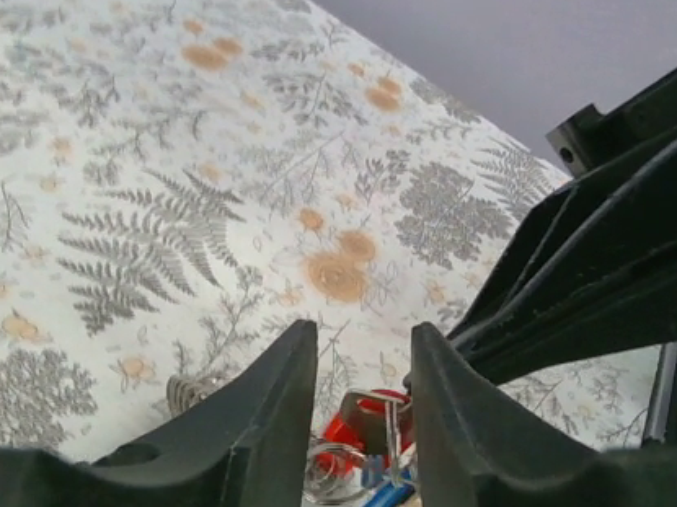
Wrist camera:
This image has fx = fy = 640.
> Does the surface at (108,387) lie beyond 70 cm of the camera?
nope
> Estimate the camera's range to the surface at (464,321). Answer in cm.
19.4 cm
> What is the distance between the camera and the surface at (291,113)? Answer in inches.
22.1 in
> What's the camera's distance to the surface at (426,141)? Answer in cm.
62.2 cm
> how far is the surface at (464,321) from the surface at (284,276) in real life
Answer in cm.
23.1 cm
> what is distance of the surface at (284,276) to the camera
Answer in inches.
16.3 in
